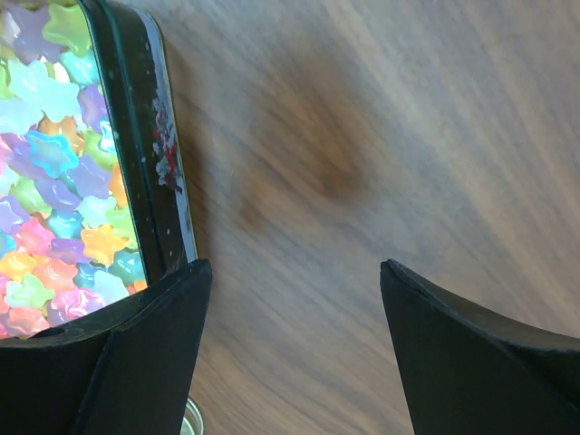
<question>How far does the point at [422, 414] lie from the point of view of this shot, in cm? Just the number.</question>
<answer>10.0</answer>
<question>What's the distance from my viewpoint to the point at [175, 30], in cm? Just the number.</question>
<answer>15.4</answer>
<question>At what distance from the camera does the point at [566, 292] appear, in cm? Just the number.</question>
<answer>20.0</answer>
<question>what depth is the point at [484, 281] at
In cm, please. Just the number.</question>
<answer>19.8</answer>
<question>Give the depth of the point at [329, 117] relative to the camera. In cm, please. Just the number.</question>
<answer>16.6</answer>
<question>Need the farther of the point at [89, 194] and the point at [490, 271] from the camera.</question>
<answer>point at [490, 271]</answer>
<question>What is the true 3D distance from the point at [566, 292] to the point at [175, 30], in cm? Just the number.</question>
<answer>24.4</answer>
